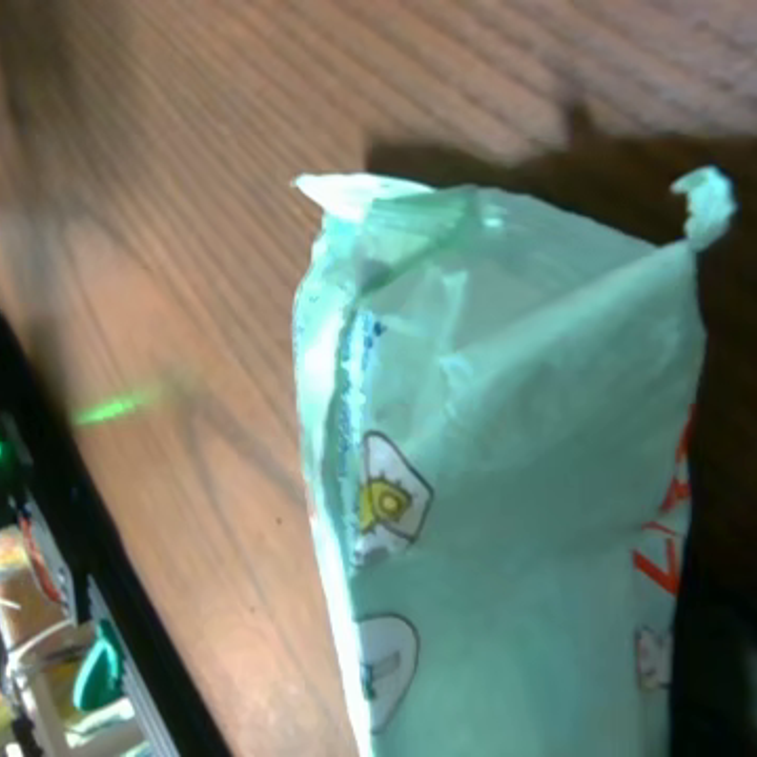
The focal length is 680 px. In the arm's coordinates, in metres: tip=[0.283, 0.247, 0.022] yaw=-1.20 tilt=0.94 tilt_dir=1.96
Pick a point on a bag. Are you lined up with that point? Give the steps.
Bag: pixel (499, 324)
Spot straight below the gripper: (487, 522)
Gap right in the picture ≈ 0.020 m
Gap up in the picture ≈ 0.049 m
Picture right, in the arm's axes = (cos(yaw), sin(yaw)) = (cos(-1.20), sin(-1.20)) = (0.362, -0.932)
Picture up, in the arm's axes = (-sin(yaw), cos(yaw)) = (0.932, 0.362)
Move = gap right · picture right + gap up · picture up = 0.020 · (0.362, -0.932) + 0.049 · (0.932, 0.362) = (0.053, -0.001) m
New position = tip + move = (0.283, 0.247) + (0.053, -0.001) = (0.336, 0.246) m
Length of the move = √(0.053² + (-0.001)²) = 0.053 m
Lined up (within 0.02 m)? 0.053 ≥ 0.02, so no
